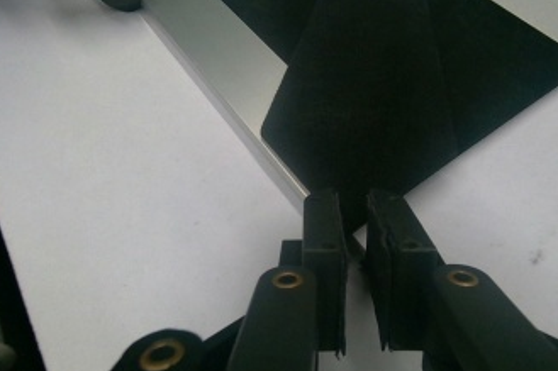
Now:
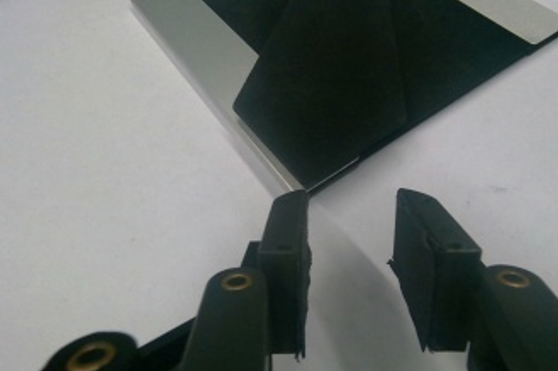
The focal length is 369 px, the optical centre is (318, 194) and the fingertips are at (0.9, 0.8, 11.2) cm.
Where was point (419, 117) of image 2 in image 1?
[468, 143]
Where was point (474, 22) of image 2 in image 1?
[521, 33]
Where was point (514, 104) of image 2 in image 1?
out of view
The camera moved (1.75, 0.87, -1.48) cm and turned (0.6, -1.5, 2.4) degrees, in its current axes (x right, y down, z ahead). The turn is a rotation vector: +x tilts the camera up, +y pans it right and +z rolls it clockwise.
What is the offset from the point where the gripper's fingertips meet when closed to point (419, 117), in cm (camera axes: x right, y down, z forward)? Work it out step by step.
Match in image 1: (468, 143)
Lens distortion: small
With the camera's turn undone = (468, 143) rotated by (-0.6, 1.5, -2.4) degrees = (477, 140)
Parallax in x = 477 - 419 = 58 px
Pixels from centre = 477 - 318 = 159 px
Depth = (focal length * move right - pixels from centre * move ahead) / parallax = (369 * 1.75 - 159 * (-1.48)) / 58 = (645.75 - (-235.32)) / 58 = 881.07 / 58 = 15.2 cm
Right of the camera = (x - centre x) * depth / focal length = (419 - 318) * 15.2 / 369 = 4.2 cm
Down from the camera = (y - centre y) * depth / focal length = (117 - 194) * 15.2 / 369 = -3.2 cm
Offset = (right, down, depth) - fingertips = (4.2, -3.2, 15.2) - (0.9, 0.8, 11.2) = (3.3, -4.0, 4.0) cm
Between the fingers? no
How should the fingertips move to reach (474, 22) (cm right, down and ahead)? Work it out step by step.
Match in image 1: (521, 33)
Lens distortion: small
With the camera's turn undone = (521, 33) rotated by (-0.6, 1.5, -2.4) degrees = (526, 27)
Parallax in x = 526 - 474 = 52 px
Pixels from centre = 526 - 318 = 208 px
Depth = (focal length * move right - pixels from centre * move ahead) / parallax = (369 * 1.75 - 208 * (-1.48)) / 52 = (645.75 - (-307.84)) / 52 = 953.59 / 52 = 18.3 cm
Right of the camera = (x - centre x) * depth / focal length = (474 - 318) * 18.3 / 369 = 7.7 cm
Down from the camera = (y - centre y) * depth / focal length = (22 - 194) * 18.3 / 369 = -8.5 cm
Offset = (right, down, depth) - fingertips = (7.7, -8.5, 18.3) - (0.9, 0.8, 11.2) = (6.8, -9.3, 7.1) cm
Between the fingers? no
